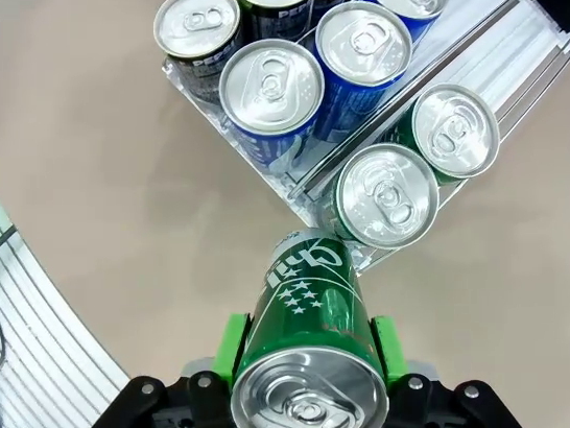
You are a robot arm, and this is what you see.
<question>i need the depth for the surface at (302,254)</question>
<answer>Around 17.0 cm.</answer>
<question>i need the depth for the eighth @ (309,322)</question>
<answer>Around 10.8 cm.</answer>
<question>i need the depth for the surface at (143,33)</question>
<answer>Around 32.6 cm.</answer>
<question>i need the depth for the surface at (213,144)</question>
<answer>Around 32.2 cm.</answer>
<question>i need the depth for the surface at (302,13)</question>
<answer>Around 21.2 cm.</answer>
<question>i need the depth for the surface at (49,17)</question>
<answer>Around 32.9 cm.</answer>
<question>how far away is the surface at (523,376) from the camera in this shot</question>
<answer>Around 31.2 cm.</answer>
